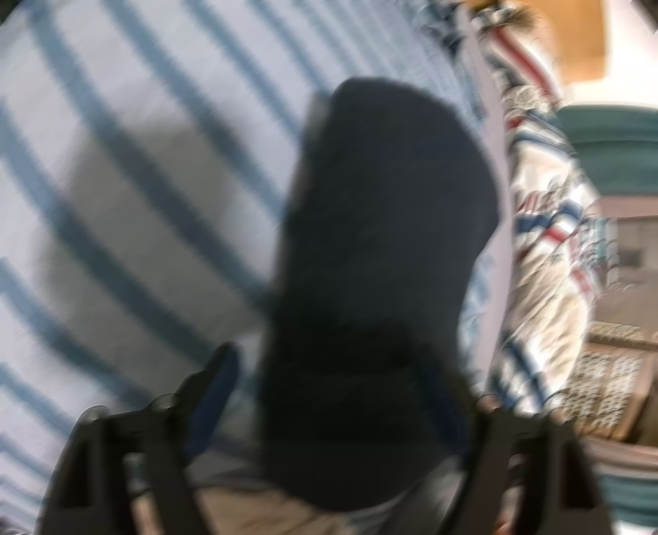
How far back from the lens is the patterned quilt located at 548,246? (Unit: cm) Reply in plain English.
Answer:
In this image, the depth of the patterned quilt located at 548,246 is roughly 47.6 cm.
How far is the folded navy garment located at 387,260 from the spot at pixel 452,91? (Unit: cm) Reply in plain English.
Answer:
A string stretched from the folded navy garment located at 387,260 to the spot at pixel 452,91 would measure 29.7 cm.
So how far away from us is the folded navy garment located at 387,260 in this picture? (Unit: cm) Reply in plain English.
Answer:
Seen from the camera, the folded navy garment located at 387,260 lies at a depth of 14.3 cm.
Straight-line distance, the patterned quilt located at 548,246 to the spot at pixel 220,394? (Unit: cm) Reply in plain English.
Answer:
distance from the patterned quilt located at 548,246 to the spot at pixel 220,394 is roughly 67.6 cm
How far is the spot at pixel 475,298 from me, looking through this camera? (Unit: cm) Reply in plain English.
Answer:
The spot at pixel 475,298 sits 33.3 cm from the camera.
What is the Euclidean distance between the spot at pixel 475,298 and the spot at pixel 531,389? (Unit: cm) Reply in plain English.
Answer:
The Euclidean distance from the spot at pixel 475,298 to the spot at pixel 531,389 measures 35.3 cm.
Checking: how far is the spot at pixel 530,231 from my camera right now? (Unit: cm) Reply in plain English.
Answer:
The spot at pixel 530,231 appears at a camera distance of 49.3 cm.
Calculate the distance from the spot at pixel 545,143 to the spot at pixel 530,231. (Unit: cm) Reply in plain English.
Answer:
The actual distance between the spot at pixel 545,143 and the spot at pixel 530,231 is close to 24.3 cm.
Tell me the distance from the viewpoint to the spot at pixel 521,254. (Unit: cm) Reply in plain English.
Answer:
The spot at pixel 521,254 has a depth from the camera of 51.6 cm.
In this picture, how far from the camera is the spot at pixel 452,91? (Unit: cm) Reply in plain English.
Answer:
The camera sees the spot at pixel 452,91 at a depth of 27.9 cm.
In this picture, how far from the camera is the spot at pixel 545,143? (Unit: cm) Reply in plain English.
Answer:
From the viewpoint of this photo, the spot at pixel 545,143 is 46.4 cm away.
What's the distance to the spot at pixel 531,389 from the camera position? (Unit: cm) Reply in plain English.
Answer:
Seen from the camera, the spot at pixel 531,389 lies at a depth of 43.6 cm.
